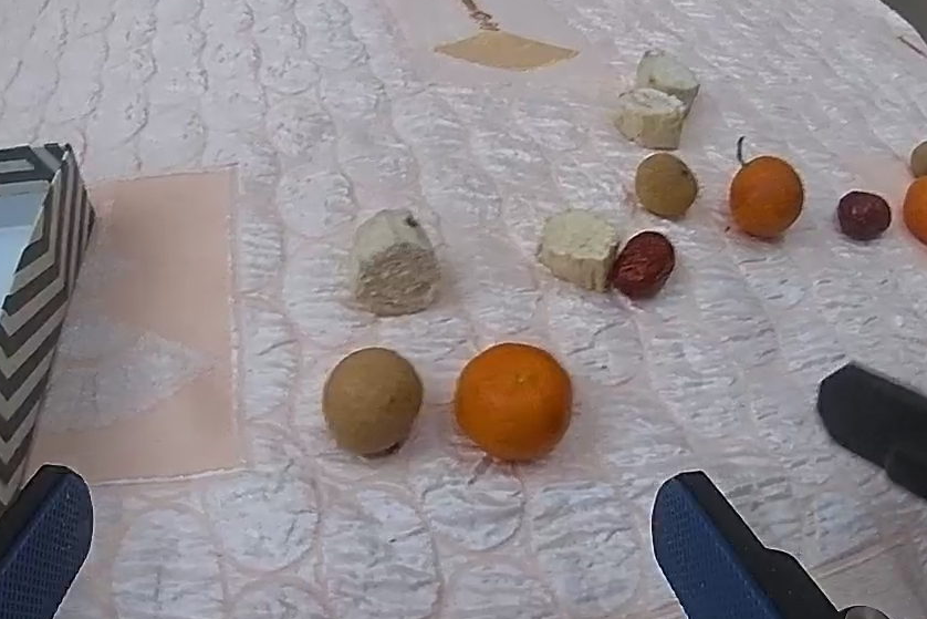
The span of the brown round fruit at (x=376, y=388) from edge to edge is 1.0in.
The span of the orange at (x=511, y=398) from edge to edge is 1.2in.
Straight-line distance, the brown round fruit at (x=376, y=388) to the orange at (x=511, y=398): 1.3in.
